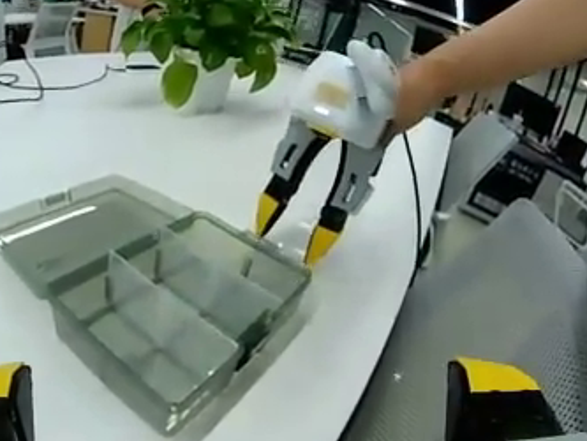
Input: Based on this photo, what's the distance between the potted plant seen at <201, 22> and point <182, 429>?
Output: About 66.9 cm.
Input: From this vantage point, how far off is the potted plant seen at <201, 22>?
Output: About 61.9 cm.
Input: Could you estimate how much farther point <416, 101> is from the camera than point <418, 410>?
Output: About 9.9 cm.
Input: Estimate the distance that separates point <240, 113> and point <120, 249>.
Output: About 62.0 cm.
